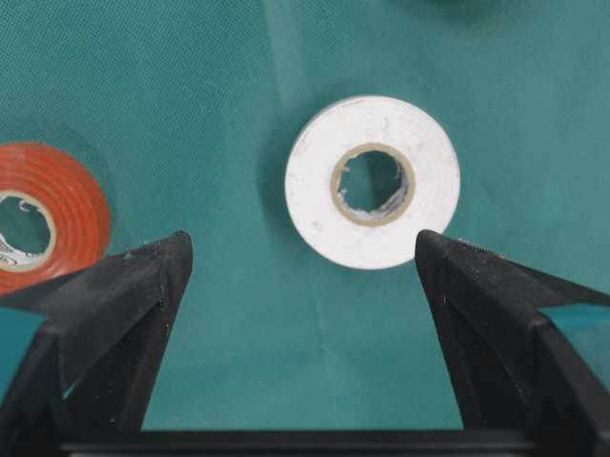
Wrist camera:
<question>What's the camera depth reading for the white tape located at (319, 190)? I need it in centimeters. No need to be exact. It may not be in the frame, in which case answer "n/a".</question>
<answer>26 centimetres</answer>
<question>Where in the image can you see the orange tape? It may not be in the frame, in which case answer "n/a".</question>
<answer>(71, 204)</answer>
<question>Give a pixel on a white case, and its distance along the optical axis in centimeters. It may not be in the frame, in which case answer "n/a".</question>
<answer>n/a</answer>
